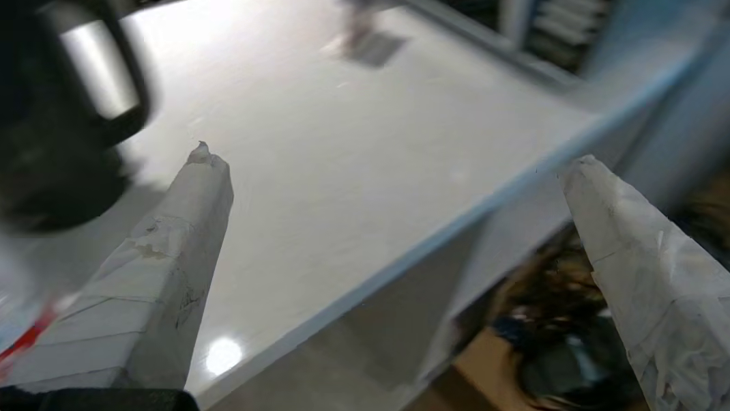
point 292,250 or point 185,132 nearer to camera
point 292,250

What's the distance to point 301,325 from the camera position, in m? Digits only.
0.385

Tell me the depth offset from point 394,209 to point 360,33. Answer in m. Digits only.
0.193

camera to point 20,67 distance pls
Answer in m. Digits only.
0.320

How far off is point 589,121 from whoever took this picture, in m? Digits only.
0.629

What is the true 3D distance from point 20,67 to point 185,132, in m? Digits only.
0.200

Could you work out the distance between point 292,250 and point 301,325, in m? Digits only.
0.077

